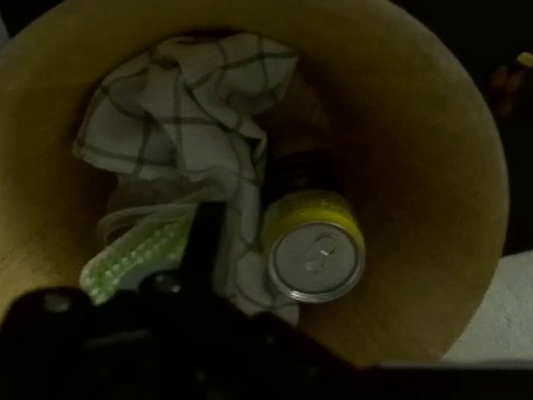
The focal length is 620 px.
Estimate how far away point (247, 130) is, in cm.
38.2
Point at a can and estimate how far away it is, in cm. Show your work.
Location: (314, 241)
Opposite edges: (261, 236), (355, 219)
Span in pixels = sqrt((355 - 261)**2 + (236 - 219)**2) = 96 px
Physical span ~ 5.5 cm
Distance from the camera = focal length * physical span / span in pixels = 620 * 5.5 / 96 = 35.5 cm
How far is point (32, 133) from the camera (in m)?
0.34
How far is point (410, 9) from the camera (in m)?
0.45
